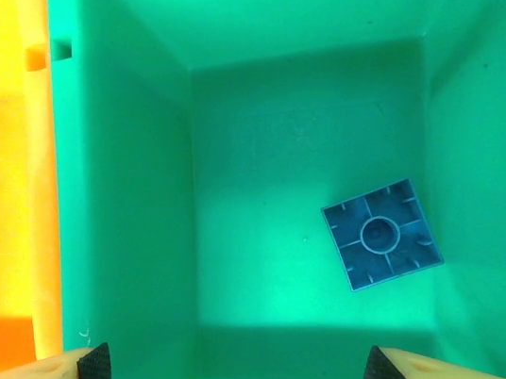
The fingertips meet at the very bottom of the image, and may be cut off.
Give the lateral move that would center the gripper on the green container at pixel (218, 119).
0.7 cm left
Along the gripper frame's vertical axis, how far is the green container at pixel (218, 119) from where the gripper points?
4.3 cm up
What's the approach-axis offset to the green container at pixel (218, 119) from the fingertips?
approximately 10.2 cm
